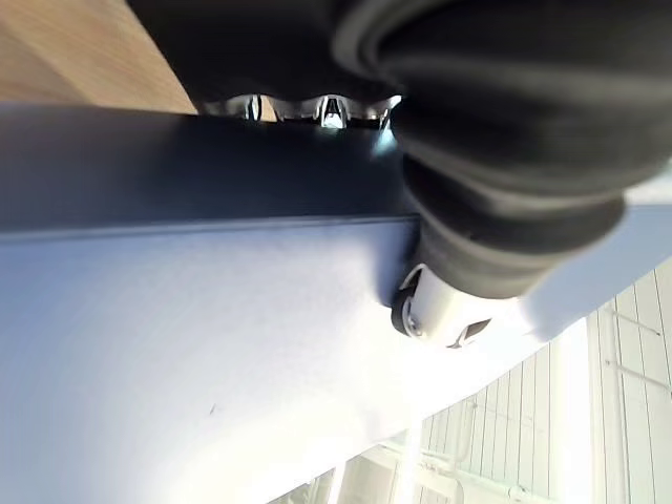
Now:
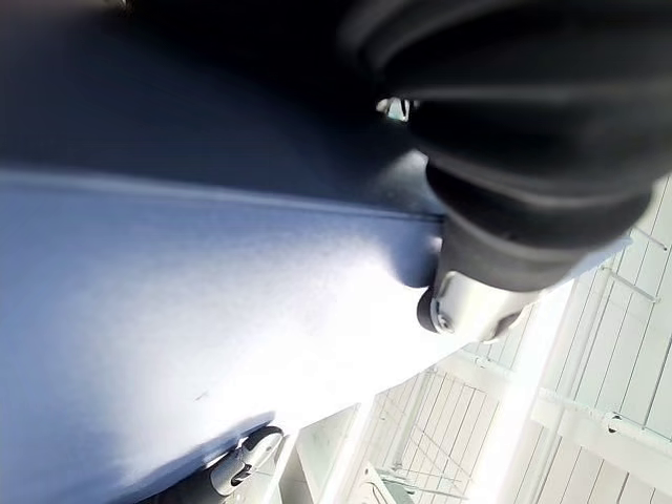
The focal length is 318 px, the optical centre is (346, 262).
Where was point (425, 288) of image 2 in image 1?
moved
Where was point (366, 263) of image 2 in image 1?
moved
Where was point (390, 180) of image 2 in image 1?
moved
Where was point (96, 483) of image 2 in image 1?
out of view
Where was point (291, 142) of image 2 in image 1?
moved
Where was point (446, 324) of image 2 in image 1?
on the gripper
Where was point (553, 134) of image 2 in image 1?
on the gripper
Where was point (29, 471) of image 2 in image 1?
out of view
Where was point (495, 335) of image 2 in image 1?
on the gripper
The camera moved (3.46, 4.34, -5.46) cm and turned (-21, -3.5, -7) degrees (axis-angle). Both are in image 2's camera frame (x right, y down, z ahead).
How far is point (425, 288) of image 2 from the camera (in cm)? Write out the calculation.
Same point in image 1: it moved, so can't triangulate
Depth ≈ 9.8 cm
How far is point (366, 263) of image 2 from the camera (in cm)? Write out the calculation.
Same point in image 1: it moved, so can't triangulate
Depth ≈ 7.6 cm
